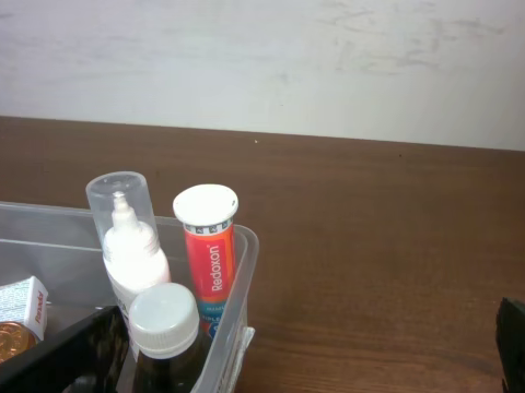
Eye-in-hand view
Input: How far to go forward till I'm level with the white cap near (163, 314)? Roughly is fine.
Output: 0.05m
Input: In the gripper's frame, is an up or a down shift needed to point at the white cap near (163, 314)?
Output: down
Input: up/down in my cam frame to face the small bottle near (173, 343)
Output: down
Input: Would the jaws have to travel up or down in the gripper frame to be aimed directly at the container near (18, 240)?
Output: down
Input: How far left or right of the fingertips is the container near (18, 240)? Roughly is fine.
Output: left: 0.21m
